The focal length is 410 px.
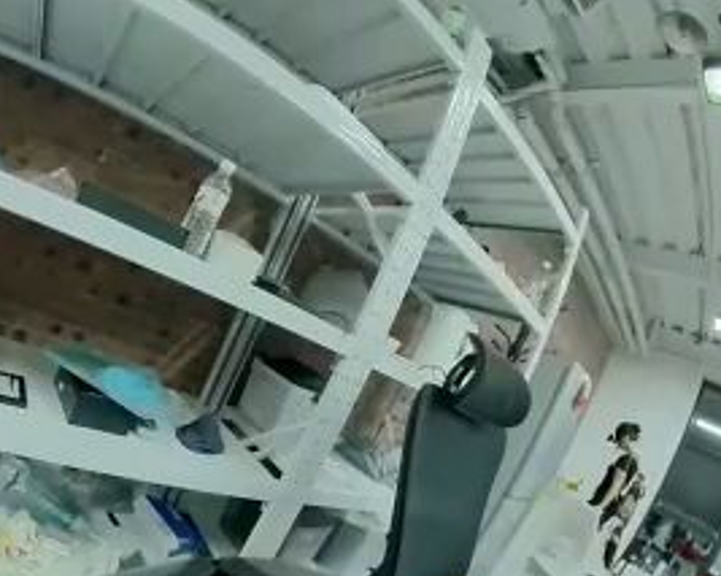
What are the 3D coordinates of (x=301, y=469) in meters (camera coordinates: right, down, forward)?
(-0.130, 0.456, 0.973)

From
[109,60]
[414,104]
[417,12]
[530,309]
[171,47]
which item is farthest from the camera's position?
[530,309]

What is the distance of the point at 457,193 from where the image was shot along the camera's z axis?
185.1 centimetres

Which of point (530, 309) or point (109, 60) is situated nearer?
point (109, 60)

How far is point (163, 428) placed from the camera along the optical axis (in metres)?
0.876

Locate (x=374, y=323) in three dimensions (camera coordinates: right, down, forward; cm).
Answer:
(3.4, 8.6, 104.0)

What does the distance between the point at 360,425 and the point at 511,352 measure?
837mm

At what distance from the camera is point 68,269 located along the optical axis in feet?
3.328

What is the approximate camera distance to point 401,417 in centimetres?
203.5

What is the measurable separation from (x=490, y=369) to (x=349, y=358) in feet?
1.054

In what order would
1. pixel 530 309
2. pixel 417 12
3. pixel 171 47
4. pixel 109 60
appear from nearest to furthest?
pixel 171 47 < pixel 109 60 < pixel 417 12 < pixel 530 309

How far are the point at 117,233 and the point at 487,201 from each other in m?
1.545

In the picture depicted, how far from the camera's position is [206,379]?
1.393 meters

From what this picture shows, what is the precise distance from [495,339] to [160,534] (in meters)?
1.866

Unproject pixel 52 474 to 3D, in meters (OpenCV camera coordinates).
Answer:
(-0.816, 0.515, 0.819)

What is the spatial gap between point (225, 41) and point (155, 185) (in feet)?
2.191

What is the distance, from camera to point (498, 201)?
1760 mm

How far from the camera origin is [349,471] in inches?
51.52

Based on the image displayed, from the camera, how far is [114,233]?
585 millimetres

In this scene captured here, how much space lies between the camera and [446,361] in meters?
1.453

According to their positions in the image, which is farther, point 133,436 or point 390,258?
point 390,258

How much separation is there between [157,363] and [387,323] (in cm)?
78.6
